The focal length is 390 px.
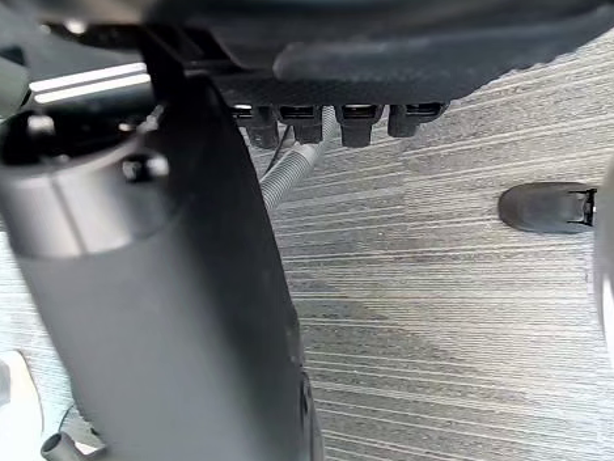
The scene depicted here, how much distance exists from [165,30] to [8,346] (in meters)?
1.512

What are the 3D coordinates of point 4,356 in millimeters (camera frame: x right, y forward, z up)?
(-877, 1217, -365)

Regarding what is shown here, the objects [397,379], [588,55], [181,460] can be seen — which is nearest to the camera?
[181,460]

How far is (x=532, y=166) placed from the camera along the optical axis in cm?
51.8

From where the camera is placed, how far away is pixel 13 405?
45.12 inches

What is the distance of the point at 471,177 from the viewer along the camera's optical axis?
0.560 m

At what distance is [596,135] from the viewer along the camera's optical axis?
0.479m

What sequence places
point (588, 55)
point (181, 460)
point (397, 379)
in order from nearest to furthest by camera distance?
point (181, 460) < point (588, 55) < point (397, 379)

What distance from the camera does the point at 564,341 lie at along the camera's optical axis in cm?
51.2

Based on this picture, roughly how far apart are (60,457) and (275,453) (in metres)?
0.432

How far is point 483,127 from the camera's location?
1.798 ft

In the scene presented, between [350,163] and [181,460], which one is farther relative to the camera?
[350,163]

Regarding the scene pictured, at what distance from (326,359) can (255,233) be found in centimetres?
67.1

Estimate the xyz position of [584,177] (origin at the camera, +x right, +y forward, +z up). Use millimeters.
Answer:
(358, 488, 69)

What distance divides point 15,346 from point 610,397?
144.1 cm

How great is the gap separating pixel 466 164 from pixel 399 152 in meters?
0.105

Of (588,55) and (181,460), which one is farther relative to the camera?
(588,55)

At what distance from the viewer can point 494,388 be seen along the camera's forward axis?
559 millimetres

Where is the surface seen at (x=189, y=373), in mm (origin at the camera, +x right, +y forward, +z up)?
(-16, 57, -20)

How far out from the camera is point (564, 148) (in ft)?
1.631

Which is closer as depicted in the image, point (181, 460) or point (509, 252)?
point (181, 460)

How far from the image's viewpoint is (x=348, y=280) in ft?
2.200
